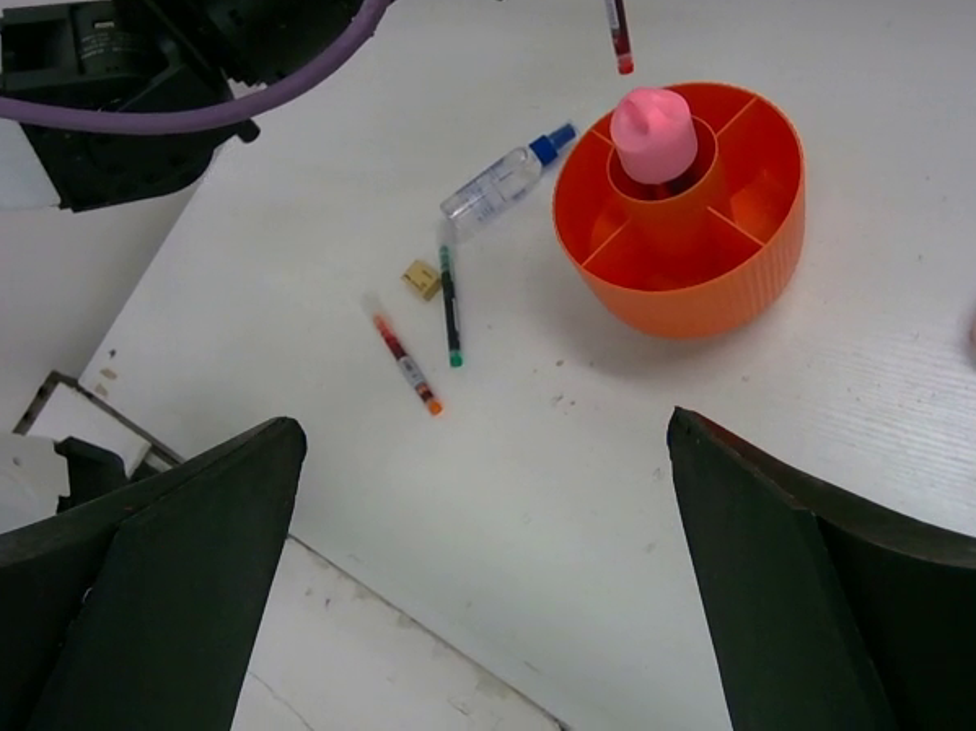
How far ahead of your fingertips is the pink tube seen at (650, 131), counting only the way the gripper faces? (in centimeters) 20.8 cm
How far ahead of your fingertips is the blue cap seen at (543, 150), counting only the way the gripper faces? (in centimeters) 38.1 cm
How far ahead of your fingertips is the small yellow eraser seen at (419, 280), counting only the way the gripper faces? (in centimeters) 30.8 cm
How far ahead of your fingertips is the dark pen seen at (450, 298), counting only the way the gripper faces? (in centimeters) 28.6 cm
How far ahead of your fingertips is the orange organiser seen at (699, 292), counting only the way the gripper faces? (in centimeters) 16.7 cm
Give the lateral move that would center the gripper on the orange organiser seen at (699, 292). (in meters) right: 0.112 m
